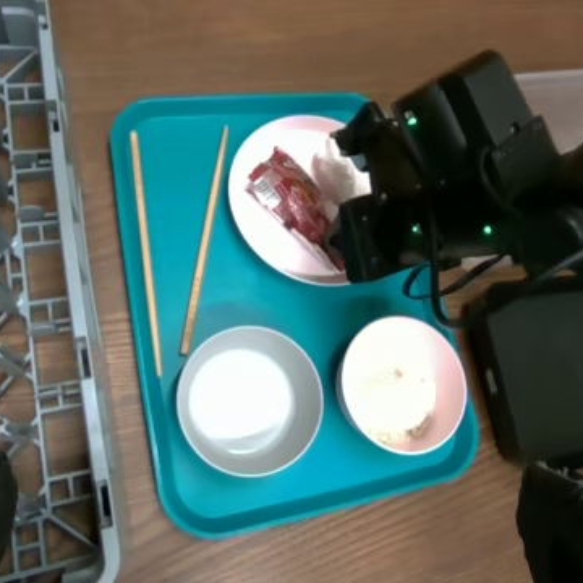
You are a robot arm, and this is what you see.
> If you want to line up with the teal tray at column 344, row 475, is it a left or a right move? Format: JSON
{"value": "right"}
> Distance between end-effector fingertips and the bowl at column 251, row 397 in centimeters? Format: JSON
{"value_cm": 37.5}
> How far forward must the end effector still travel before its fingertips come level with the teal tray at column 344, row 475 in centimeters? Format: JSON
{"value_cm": 28.1}
